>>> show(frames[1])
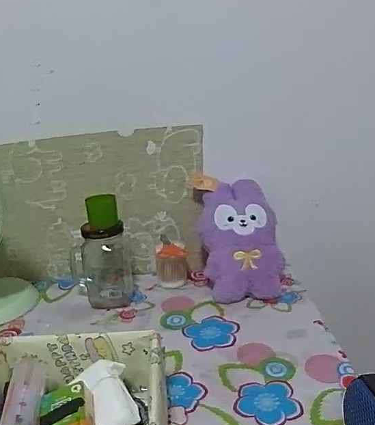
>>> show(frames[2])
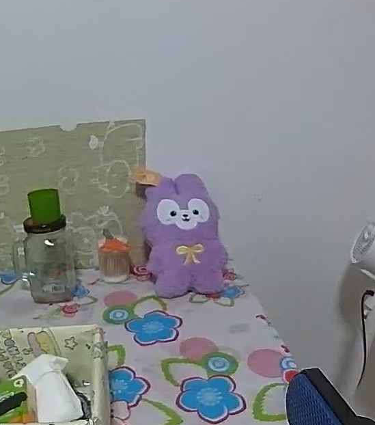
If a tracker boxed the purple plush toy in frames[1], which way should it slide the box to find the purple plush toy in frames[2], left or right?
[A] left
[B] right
A
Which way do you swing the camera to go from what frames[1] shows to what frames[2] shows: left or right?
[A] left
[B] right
B
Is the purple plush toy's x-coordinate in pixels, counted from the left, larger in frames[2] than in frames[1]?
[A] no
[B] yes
A
